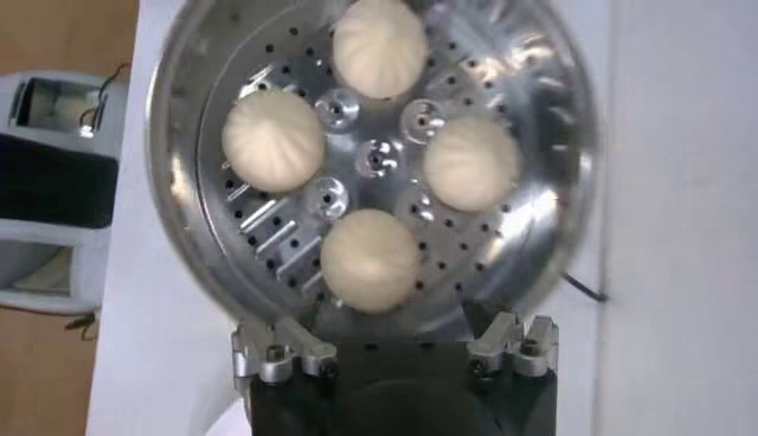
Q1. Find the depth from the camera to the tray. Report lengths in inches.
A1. 12.7 inches

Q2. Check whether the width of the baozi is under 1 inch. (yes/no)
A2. no

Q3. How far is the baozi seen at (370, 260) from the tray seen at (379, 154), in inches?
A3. 3.9 inches

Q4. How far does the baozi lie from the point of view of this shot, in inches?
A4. 10.4 inches

